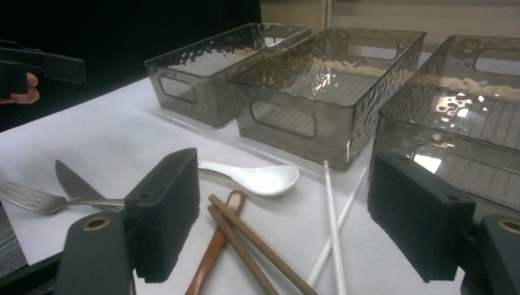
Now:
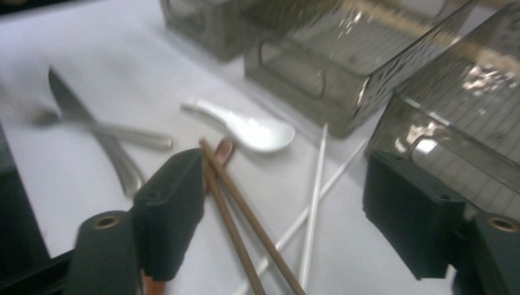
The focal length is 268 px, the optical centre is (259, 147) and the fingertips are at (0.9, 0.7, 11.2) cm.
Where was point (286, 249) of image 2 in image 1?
[319, 285]
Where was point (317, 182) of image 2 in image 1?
[331, 214]
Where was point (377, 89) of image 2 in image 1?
[363, 119]
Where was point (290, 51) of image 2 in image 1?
[278, 104]
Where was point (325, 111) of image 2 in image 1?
[322, 149]
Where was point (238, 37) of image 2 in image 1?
[228, 104]
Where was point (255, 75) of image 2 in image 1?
[250, 132]
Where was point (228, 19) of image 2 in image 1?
[217, 89]
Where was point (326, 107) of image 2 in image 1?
[322, 145]
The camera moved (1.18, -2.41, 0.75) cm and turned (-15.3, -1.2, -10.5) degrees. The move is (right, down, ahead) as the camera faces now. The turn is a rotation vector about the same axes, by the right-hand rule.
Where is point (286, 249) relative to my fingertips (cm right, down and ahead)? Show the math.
Match in image 1: (319, 285)
Lens distortion: small
With the camera's turn undone = (319, 285) rotated by (15.3, 1.2, 10.5) degrees = (301, 212)
Parallax in y = 212 - 249 = -37 px
Pixels from centre = 212 - 147 = 65 px
Depth = (focal length · move down - pixels from centre · move ahead) / parallax = (268 · (-2.41) - 65 · 0.75) / (-37) = (-645.88 - 48.75) / (-37) = -694.63 / (-37) = 18.8 cm
Right of the camera = (x - centre x) · depth / focal length = (286 - 259) · 18.8 / 268 = 1.9 cm
Down from the camera = (y - centre y) · depth / focal length = (249 - 147) · 18.8 / 268 = 7.2 cm
From the fingertips = (right, down, depth) - fingertips = (1.9, 7.2, 18.8) - (0.9, 0.7, 11.2) = (1.0, 6.5, 7.6) cm
Between the fingers? no
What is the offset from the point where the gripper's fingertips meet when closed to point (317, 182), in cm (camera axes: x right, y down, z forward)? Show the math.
Match in image 1: (331, 214)
Lens distortion: small
With the camera's turn undone = (331, 214) rotated by (15.3, 1.2, 10.5) degrees = (328, 154)
Parallax in y = 154 - 182 = -28 px
Pixels from centre = 154 - 147 = 7 px
Depth = (focal length · move down - pixels from centre · move ahead) / parallax = (268 · (-2.41) - 7 · 0.75) / (-28) = (-645.88 - 5.25) / (-28) = -651.13 / (-28) = 23.3 cm
Right of the camera = (x - centre x) · depth / focal length = (317 - 259) · 23.3 / 268 = 5.0 cm
Down from the camera = (y - centre y) · depth / focal length = (182 - 147) · 23.3 / 268 = 3.0 cm
From the fingertips = (right, down, depth) - fingertips = (5.0, 3.0, 23.3) - (0.9, 0.7, 11.2) = (4.1, 2.3, 12.1) cm
Between the fingers? no
